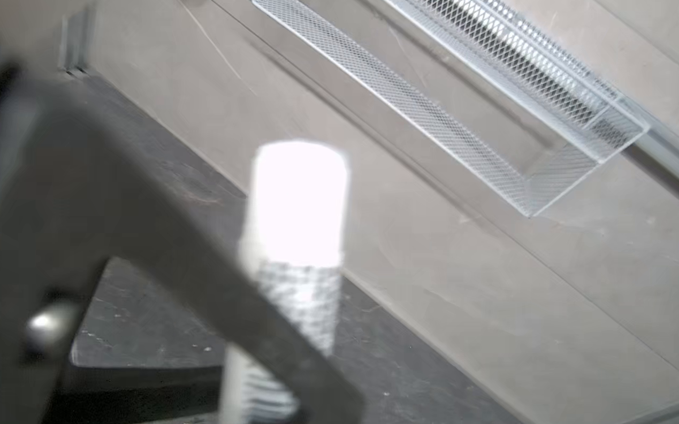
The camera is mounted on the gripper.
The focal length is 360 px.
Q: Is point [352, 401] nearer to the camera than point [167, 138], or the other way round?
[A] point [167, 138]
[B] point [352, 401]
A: B
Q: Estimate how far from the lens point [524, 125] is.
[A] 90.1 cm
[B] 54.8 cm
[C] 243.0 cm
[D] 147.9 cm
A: B
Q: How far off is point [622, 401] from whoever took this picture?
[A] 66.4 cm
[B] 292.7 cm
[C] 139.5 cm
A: A
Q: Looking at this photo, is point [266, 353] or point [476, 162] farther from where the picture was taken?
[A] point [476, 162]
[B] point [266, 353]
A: A
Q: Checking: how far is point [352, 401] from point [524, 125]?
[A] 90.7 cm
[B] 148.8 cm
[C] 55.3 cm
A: C
